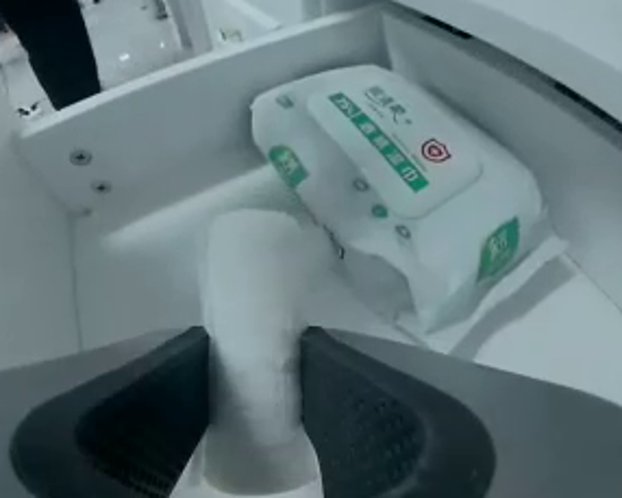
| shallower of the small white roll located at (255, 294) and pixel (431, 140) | The small white roll located at (255, 294). |
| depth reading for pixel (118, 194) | 20.6 cm. |
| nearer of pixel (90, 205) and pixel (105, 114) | Pixel (105, 114). |
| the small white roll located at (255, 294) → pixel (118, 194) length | 16.0 cm. |
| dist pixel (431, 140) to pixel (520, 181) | 5.2 cm. |
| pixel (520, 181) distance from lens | 15.8 cm. |
